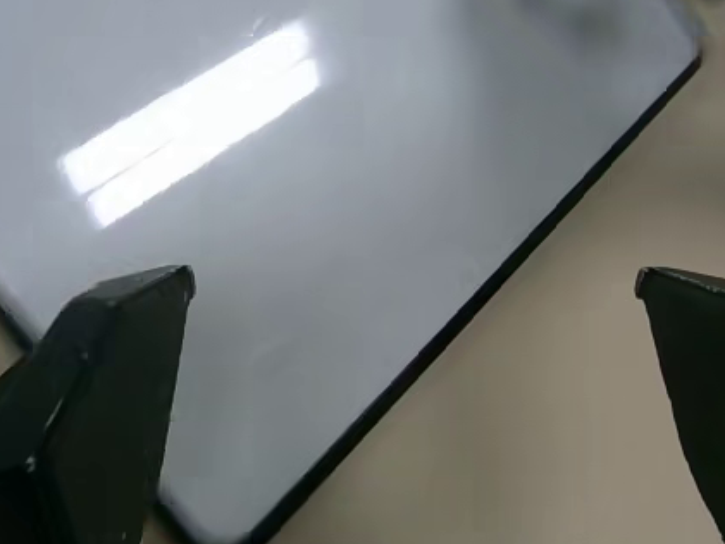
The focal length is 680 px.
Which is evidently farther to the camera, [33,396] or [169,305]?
[169,305]

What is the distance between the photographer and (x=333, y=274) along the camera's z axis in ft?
0.556

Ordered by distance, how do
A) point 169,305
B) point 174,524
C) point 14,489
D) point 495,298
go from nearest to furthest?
point 14,489 < point 169,305 < point 174,524 < point 495,298

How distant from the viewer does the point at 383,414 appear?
6.86 inches

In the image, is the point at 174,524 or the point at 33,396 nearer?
the point at 33,396

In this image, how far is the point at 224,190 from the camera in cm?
15.7

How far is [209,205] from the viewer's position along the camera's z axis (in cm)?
15.4

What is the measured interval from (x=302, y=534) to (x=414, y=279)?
6.9 centimetres

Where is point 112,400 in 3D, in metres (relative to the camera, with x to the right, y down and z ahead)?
(-0.026, 0.013, 0.071)

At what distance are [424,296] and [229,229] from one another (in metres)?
0.058

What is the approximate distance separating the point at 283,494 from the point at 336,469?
18 millimetres

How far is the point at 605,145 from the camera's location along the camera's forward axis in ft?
0.773

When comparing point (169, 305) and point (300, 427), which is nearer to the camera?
point (169, 305)

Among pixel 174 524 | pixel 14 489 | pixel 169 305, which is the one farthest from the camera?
pixel 174 524

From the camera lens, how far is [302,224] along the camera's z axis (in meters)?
0.166

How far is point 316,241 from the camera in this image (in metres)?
0.168

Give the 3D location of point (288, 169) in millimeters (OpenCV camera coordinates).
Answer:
(-18, -25, 167)

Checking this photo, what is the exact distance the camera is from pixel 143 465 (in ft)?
0.269

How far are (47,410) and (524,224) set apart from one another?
16.7 cm

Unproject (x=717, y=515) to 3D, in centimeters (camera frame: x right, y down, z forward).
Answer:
(4.4, 3.0, 8.5)

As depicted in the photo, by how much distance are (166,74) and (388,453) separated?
4.19 inches

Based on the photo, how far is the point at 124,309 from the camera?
77mm

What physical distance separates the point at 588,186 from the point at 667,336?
0.141 meters
